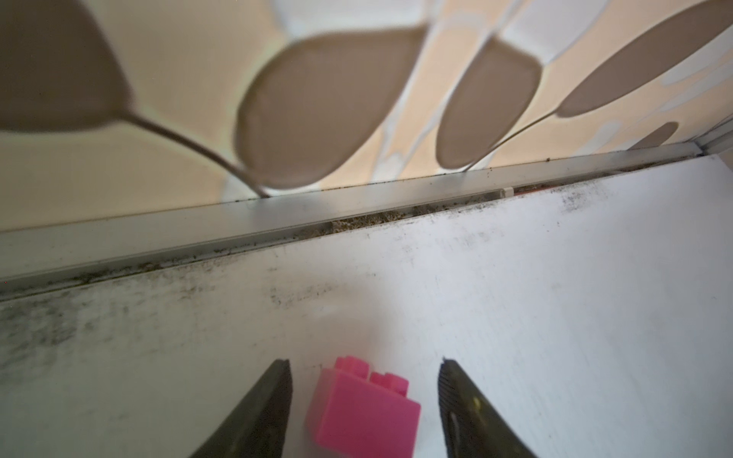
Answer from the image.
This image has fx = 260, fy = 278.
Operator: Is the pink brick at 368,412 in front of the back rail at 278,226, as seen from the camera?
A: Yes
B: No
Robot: A
